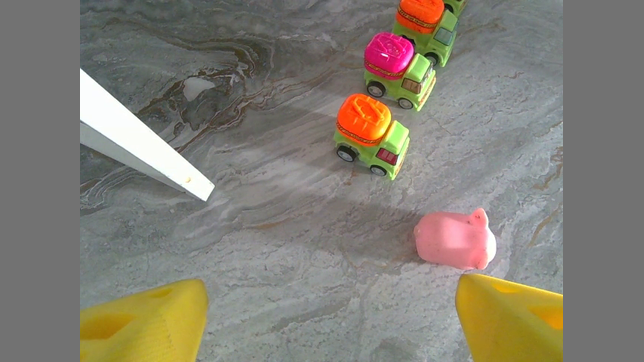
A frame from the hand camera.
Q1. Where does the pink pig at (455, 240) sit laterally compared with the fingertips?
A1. 68 millimetres right

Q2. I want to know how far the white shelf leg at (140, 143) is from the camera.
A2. 111 millimetres

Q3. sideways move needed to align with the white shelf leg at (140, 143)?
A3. 72 millimetres left

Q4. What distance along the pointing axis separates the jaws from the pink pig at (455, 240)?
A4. 61 millimetres

